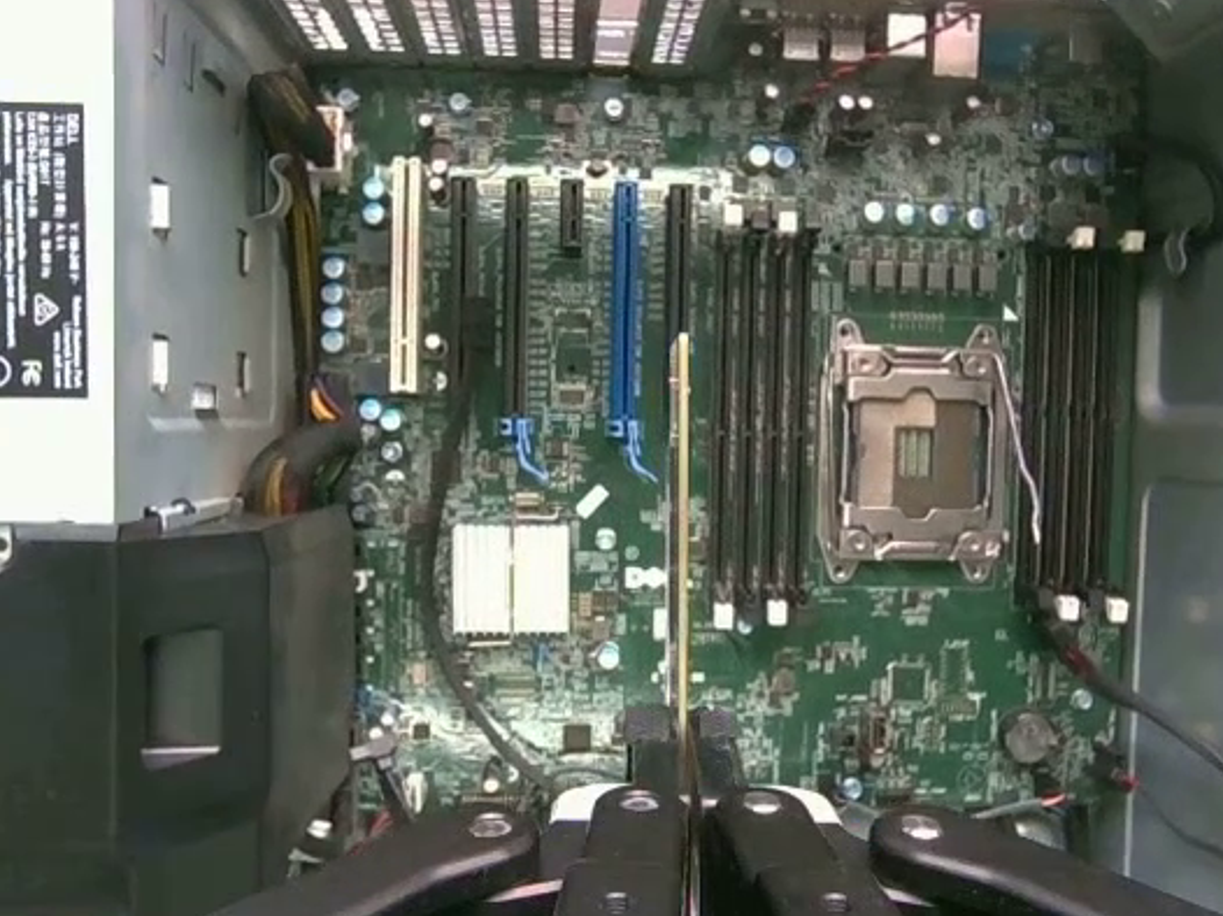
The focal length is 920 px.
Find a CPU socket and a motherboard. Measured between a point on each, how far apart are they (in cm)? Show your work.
CPU socket: at (914, 428), depth ≈ 36.0 cm
Motherboard: at (791, 359), depth ≈ 35.5 cm
Offset in the image plane ≈ 5.6 cm
Depth offset = 36.0 - 35.5 = 0.5 cm
Distance = √(offset in the image plane² + depth offset²) = √(5.6² + 0.5²) = 5.6 cm
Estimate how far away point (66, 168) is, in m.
0.198
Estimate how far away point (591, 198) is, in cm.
35.0
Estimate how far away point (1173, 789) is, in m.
0.344
